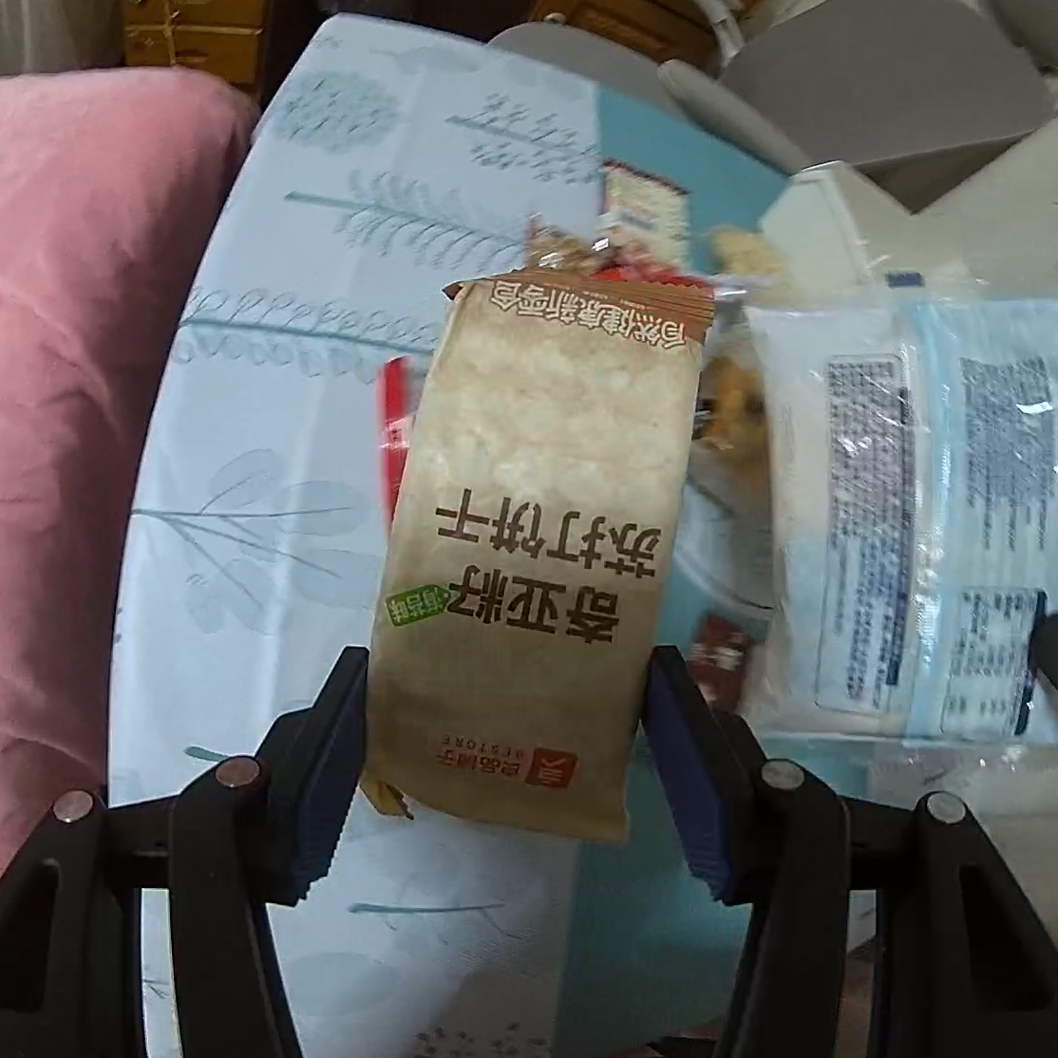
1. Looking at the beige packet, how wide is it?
5.4 centimetres
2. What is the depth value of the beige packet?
11.3 centimetres
